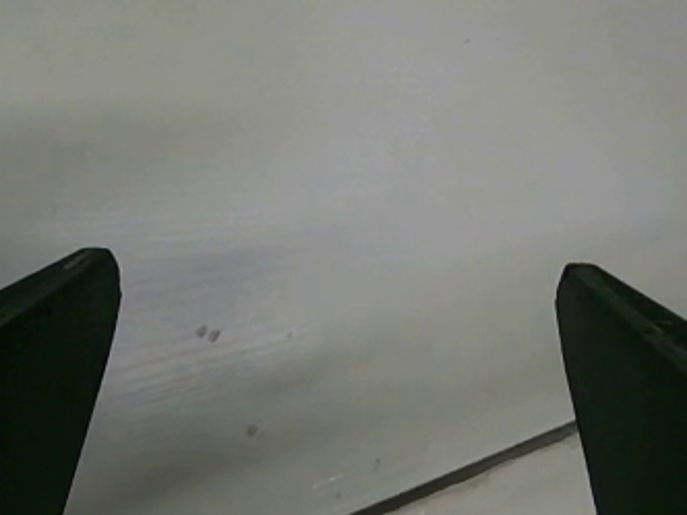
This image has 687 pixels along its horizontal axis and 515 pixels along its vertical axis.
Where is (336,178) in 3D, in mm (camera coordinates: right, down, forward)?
(-2, -29, 295)

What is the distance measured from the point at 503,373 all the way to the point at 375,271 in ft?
0.296

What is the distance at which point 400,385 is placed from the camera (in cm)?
32.7

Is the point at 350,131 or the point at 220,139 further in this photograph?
the point at 350,131

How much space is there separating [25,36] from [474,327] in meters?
0.211

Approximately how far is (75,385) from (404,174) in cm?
19.9

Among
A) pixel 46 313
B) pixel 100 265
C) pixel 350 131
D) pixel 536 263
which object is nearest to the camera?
pixel 46 313

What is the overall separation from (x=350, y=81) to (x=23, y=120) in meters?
0.116

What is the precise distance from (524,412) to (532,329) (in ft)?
0.124

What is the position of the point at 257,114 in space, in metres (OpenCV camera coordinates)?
(-0.029, -0.048, 0.272)

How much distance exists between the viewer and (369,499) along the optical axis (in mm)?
324

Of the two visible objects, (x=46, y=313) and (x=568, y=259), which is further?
(x=568, y=259)

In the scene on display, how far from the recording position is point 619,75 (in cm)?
38.8

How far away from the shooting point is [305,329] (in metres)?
0.295

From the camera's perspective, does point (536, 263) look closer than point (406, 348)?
No

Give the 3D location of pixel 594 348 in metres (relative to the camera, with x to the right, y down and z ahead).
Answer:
(0.039, 0.014, 0.125)

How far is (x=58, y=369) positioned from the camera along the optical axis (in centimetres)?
12.6

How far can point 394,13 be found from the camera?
0.984 ft

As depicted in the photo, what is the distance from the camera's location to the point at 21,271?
0.234 metres

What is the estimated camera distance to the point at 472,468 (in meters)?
0.359

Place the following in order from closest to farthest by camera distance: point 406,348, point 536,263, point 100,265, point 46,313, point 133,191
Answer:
point 46,313
point 100,265
point 133,191
point 406,348
point 536,263

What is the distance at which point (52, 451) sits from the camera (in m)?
0.125

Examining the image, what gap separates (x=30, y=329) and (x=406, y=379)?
227 millimetres
